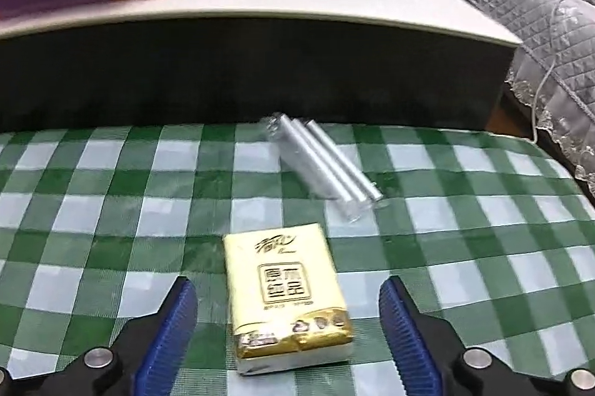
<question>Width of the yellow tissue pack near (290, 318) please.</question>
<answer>5.2 cm</answer>
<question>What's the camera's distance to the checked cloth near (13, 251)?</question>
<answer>19.9 cm</answer>
